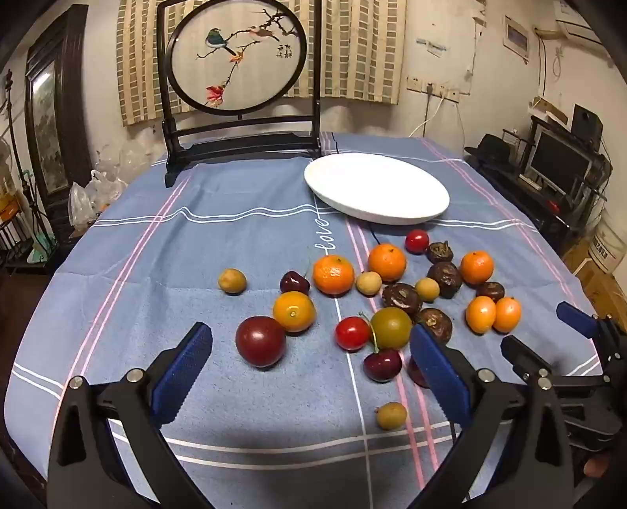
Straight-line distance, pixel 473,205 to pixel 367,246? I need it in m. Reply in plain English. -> 0.290 meters
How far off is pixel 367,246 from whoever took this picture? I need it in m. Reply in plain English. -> Roughly 0.305 meters.
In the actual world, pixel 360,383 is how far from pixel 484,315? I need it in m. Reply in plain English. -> About 0.141 meters.
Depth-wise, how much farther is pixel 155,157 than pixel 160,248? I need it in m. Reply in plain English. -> Roughly 0.801 meters farther from the camera.
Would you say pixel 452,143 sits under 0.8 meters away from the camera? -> No.
